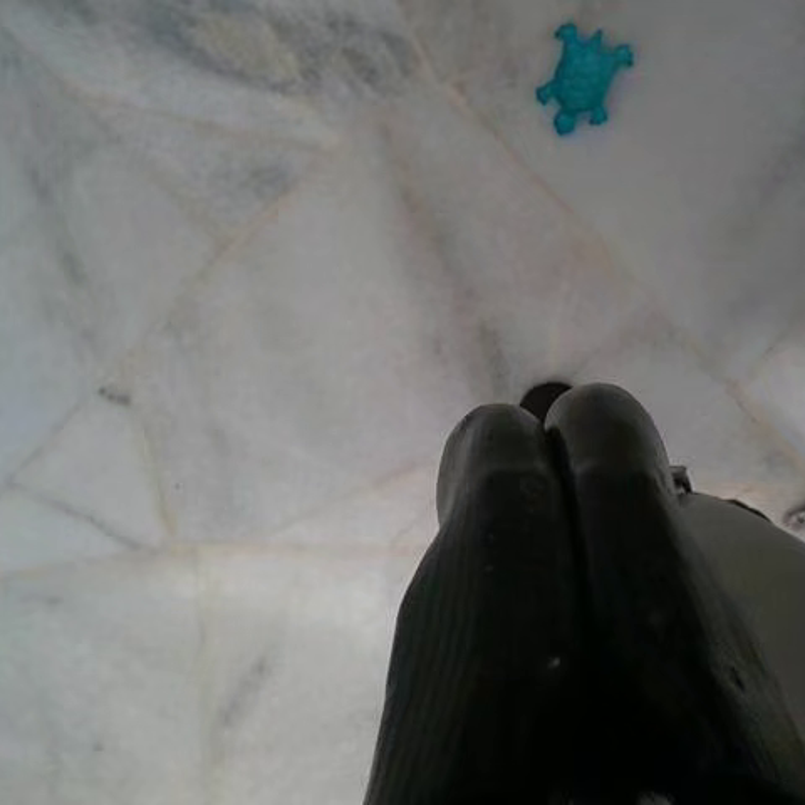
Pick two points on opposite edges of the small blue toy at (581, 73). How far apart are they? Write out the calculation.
True size ≈ 8.9 cm
Edges: (557, 129), (601, 31)
Size in the image = sqrt((601 - 557)^2 + (129 - 31)^2) = 107 px
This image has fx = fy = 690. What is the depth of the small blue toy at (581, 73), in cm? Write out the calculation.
Depth = focal length * true size / size in the image = 690 * 8.9 / 107 = 57.4 cm
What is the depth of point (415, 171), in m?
0.609
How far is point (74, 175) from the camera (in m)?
0.626
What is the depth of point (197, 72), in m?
0.610
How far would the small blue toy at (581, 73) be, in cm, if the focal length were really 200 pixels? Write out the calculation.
Depth = focal length * true size / size in the image = 200 * 8.9 / 107 = 16.6 cm
